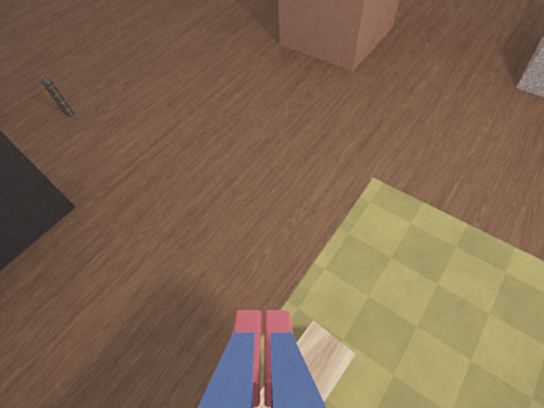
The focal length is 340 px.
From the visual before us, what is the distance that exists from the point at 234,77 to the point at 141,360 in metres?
1.46

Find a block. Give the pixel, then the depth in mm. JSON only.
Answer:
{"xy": [321, 359], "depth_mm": 340}

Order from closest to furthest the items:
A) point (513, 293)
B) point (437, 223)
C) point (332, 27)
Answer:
point (513, 293) < point (437, 223) < point (332, 27)

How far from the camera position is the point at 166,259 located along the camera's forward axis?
1.32 metres

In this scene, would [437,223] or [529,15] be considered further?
[529,15]

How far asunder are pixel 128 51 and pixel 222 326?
1.77 metres

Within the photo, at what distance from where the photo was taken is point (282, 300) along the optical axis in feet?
3.98

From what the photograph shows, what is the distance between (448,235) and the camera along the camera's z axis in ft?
1.44

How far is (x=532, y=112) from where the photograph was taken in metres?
1.65

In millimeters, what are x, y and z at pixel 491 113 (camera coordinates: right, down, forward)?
(1064, -441, 1661)

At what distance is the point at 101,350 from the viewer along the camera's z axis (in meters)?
1.15

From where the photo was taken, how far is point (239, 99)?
1.80 meters

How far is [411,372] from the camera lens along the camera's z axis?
0.36 meters

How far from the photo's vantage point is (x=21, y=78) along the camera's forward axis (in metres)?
1.99

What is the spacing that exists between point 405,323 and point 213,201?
1.16 meters

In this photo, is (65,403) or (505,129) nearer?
(65,403)

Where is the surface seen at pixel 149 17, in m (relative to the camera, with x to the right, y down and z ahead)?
(-0.819, -1.245, 2.287)

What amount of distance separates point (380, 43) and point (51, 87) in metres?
1.78
